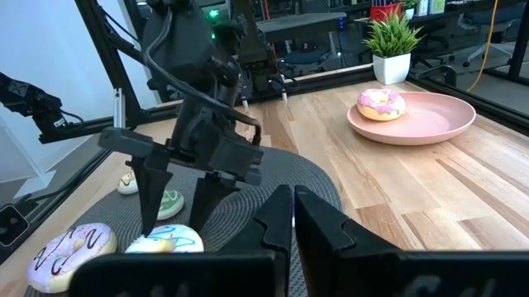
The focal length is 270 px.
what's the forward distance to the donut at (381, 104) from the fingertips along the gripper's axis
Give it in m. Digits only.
0.380
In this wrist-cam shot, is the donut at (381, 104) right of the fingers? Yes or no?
yes
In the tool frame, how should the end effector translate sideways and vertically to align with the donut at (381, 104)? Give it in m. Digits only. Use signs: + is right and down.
(0.190, 0.037)
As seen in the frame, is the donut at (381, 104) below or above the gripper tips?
above
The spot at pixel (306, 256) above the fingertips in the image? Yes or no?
no
